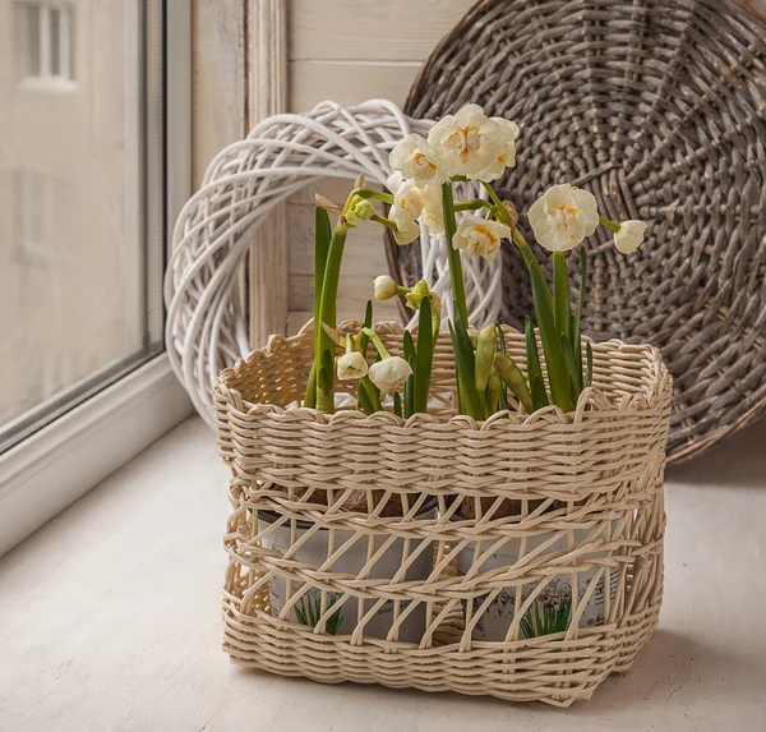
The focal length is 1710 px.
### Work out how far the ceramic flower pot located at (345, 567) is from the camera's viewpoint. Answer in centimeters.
About 98.9 cm

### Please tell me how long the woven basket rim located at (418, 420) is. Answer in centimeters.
About 25.7 cm

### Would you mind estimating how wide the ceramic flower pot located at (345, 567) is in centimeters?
About 10.0 cm

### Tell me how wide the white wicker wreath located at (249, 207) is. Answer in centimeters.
About 26.8 cm

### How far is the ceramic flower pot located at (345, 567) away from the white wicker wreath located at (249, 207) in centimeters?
About 52.1 cm

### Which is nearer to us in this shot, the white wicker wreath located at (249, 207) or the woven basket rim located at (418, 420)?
The woven basket rim

